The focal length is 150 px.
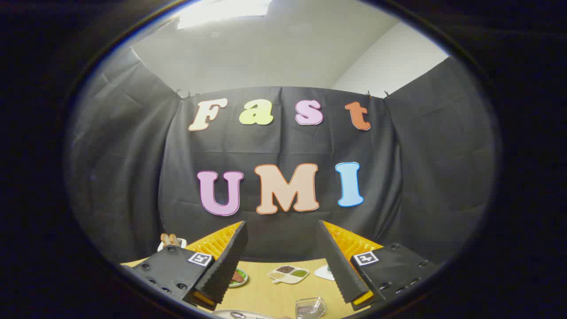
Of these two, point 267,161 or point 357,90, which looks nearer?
point 267,161

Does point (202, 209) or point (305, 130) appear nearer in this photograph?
point (202, 209)

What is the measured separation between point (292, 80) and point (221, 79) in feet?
4.76

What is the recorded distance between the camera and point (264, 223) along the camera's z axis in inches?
27.91

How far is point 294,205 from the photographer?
0.74 metres

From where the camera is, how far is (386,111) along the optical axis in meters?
0.97

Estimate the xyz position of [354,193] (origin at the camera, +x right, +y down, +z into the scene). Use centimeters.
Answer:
(39.2, 18.9, 75.8)

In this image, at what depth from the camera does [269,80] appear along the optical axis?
2473 mm

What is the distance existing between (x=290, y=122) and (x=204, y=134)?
0.59 meters

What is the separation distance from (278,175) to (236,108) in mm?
639

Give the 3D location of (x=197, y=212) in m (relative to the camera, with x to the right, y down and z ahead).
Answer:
(-0.528, 0.324, 0.701)

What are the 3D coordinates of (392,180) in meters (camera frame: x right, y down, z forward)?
(0.705, 0.117, 0.778)

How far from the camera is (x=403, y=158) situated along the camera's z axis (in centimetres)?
79.8

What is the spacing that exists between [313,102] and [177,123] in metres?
1.08

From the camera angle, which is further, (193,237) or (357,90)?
(357,90)

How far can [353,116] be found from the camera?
0.95 meters

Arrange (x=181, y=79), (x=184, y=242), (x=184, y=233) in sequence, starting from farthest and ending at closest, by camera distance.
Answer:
(x=181, y=79)
(x=184, y=233)
(x=184, y=242)

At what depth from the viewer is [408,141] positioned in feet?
2.51

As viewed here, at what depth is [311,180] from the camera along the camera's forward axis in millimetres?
781

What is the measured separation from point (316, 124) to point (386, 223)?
89.2 cm

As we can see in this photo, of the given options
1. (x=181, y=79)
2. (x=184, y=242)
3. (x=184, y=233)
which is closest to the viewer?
(x=184, y=242)

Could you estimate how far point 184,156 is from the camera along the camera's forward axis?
79.8 centimetres

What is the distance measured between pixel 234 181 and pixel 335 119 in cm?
80.0
